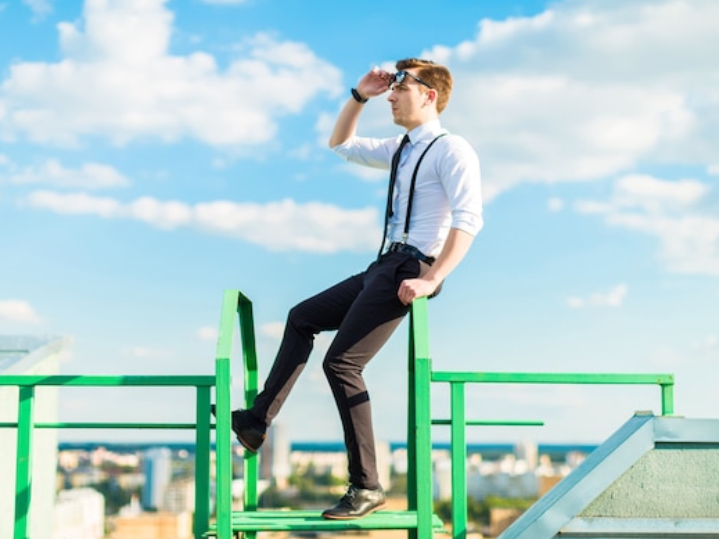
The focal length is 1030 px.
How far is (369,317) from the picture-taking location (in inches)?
175

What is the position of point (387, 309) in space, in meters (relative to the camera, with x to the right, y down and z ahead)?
(0.12, 0.17, 4.46)

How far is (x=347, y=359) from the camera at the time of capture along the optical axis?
4.46 m

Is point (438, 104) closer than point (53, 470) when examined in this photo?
Yes

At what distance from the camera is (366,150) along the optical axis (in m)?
5.04

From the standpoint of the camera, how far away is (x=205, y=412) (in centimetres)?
459

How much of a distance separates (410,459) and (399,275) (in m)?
1.07

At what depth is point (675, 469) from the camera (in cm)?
450

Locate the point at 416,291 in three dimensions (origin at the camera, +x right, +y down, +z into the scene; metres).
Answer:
(0.24, 0.09, 4.32)

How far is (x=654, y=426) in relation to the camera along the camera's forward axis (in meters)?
4.47

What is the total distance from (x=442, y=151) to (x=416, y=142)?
239mm

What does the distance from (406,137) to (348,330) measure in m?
0.96

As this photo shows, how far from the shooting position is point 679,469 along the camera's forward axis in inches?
177

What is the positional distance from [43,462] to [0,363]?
218cm

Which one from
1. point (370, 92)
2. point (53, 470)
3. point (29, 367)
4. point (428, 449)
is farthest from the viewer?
point (53, 470)

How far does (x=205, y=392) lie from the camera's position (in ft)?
15.0

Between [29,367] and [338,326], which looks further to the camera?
[29,367]

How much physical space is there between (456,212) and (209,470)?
1.60m

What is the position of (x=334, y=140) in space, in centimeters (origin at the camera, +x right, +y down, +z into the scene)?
(-13, -65, 517)

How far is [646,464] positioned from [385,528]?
3.93ft

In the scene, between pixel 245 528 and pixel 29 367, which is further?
pixel 29 367

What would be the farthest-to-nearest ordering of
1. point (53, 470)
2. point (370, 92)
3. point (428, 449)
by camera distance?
point (53, 470)
point (370, 92)
point (428, 449)

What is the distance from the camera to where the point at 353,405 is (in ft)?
14.7
